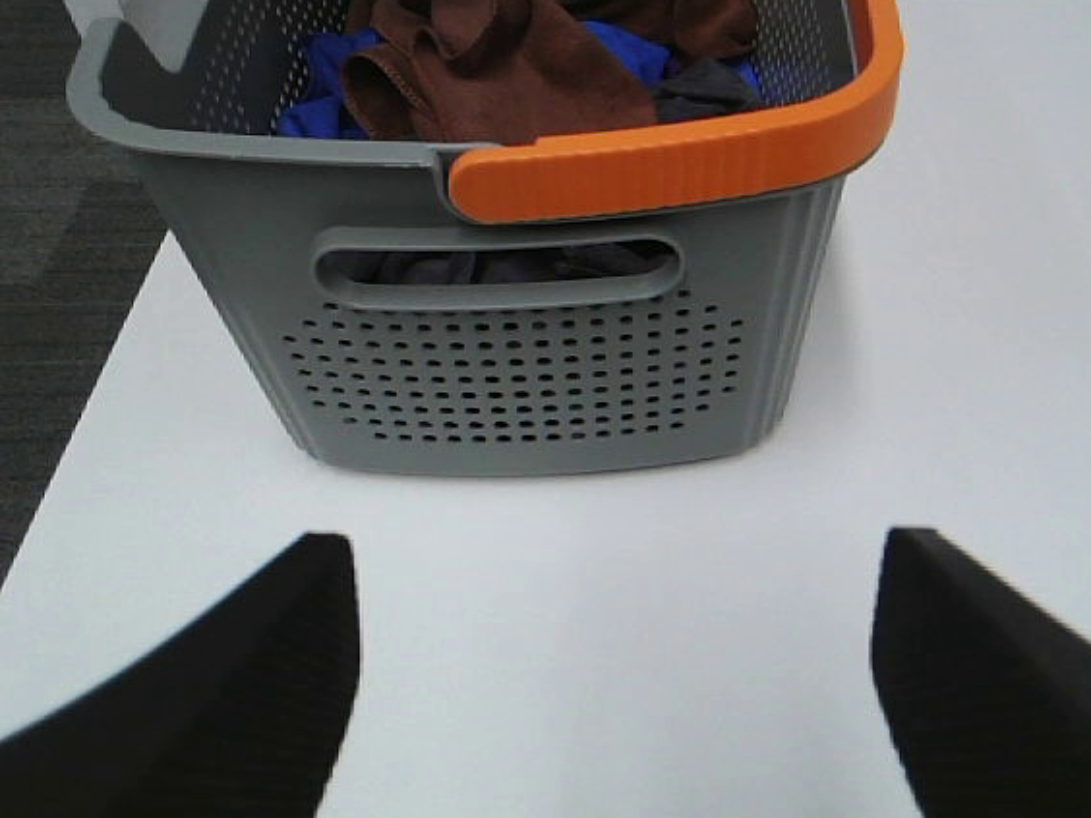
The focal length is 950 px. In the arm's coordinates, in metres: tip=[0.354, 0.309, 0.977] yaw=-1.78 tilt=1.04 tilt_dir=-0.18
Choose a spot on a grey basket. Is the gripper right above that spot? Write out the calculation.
Grey basket: pixel (523, 374)
Where the gripper would land: below the image
Error right in the image ≈ -0.038 m
Error up in the image ≈ 0.165 m
Image right, in the arm's axes = (cos(yaw), sin(yaw)) = (cos(-1.78), sin(-1.78)) = (-0.208, -0.978)
Image up, in the arm's axes = (-sin(yaw), cos(yaw)) = (0.978, -0.208)
Move = error right · image right + error up · image up = -0.038 · (-0.208, -0.978) + 0.165 · (0.978, -0.208) = (0.169, 0.003) m
Goal = tip + move = (0.354, 0.309) + (0.169, 0.003) = (0.523, 0.312) m
Distance to move = √(0.169² + 0.003²) = 0.169 m
Lined up (within 0.02 m)? 0.169 ≥ 0.02, so no
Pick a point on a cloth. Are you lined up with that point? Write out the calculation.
Cloth: pixel (316, 101)
Where the gripper would land: below the image
Error right in the image ≈ -0.148 m
Error up in the image ≈ 0.335 m
Image right, in the arm's axes = (cos(yaw), sin(yaw)) = (cos(-1.78), sin(-1.78)) = (-0.208, -0.978)
Image up, in the arm's axes = (-sin(yaw), cos(yaw)) = (0.978, -0.208)
Move = error right · image right + error up · image up = -0.148 · (-0.208, -0.978) + 0.335 · (0.978, -0.208) = (0.358, 0.075) m
Goal = tip + move = (0.354, 0.309) + (0.358, 0.075) = (0.712, 0.384) m
Distance to move = √(0.358² + 0.075²) = 0.366 m
Lined up (within 0.02 m)? 0.366 ≥ 0.02, so no
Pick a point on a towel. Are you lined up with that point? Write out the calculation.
Towel: pixel (523, 41)
Where the gripper would land: below the image
Error right in the image ≈ -0.045 m
Error up in the image ≈ 0.336 m
Image right, in the arm's axes = (cos(yaw), sin(yaw)) = (cos(-1.78), sin(-1.78)) = (-0.208, -0.978)
Image up, in the arm's axes = (-sin(yaw), cos(yaw)) = (0.978, -0.208)
Move = error right · image right + error up · image up = -0.045 · (-0.208, -0.978) + 0.336 · (0.978, -0.208) = (0.338, -0.026) m
Goal = tip + move = (0.354, 0.309) + (0.338, -0.026) = (0.692, 0.283) m
Distance to move = √(0.338² + (-0.026)²) = 0.339 m
Lined up (within 0.02 m)? 0.339 ≥ 0.02, so no
